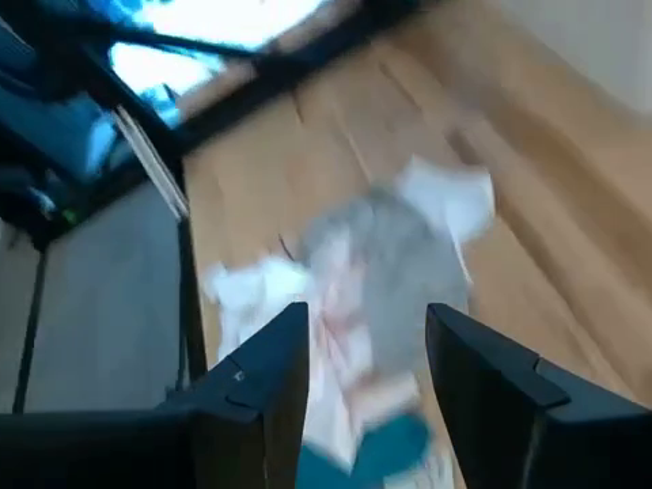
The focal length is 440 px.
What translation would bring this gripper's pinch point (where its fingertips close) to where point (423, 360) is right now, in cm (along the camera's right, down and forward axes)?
(6.3, 7.3, 23.6)

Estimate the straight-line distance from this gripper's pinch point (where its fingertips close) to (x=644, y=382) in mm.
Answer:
266

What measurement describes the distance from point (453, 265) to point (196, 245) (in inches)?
12.77

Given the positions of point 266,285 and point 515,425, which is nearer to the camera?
point 515,425

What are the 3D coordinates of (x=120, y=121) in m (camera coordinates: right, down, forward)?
(-0.269, -0.161, 0.581)

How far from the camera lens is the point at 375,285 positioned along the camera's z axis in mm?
345

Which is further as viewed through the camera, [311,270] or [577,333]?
[311,270]

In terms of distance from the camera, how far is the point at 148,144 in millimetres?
592

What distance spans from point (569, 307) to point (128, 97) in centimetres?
55.3

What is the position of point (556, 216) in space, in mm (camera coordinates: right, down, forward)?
(190, -23, 359)

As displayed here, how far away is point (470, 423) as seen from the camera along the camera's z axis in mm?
81

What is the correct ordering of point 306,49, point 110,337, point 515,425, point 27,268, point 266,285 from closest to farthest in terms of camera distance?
point 515,425, point 266,285, point 306,49, point 110,337, point 27,268

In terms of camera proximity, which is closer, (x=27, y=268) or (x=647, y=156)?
(x=647, y=156)

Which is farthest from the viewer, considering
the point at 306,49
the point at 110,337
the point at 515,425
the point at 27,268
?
the point at 27,268

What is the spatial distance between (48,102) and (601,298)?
244.5cm

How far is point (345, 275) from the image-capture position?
37.6cm

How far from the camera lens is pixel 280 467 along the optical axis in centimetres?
7.1

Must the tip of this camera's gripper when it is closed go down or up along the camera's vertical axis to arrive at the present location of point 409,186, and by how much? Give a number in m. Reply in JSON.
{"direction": "up", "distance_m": 0.076}

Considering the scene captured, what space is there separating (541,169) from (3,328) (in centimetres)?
267.4

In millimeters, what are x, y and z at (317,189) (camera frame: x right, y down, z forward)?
(-10, -62, 500)

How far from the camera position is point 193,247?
544 mm

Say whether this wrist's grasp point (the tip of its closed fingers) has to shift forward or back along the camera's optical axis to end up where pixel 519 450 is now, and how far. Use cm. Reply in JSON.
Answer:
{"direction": "back", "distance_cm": 4.4}

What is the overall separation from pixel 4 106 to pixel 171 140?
6.533 ft

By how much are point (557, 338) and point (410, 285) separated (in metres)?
0.111

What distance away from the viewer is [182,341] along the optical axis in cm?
47.0

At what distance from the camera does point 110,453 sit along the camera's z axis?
0.035 m

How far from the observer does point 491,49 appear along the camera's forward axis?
0.486 m
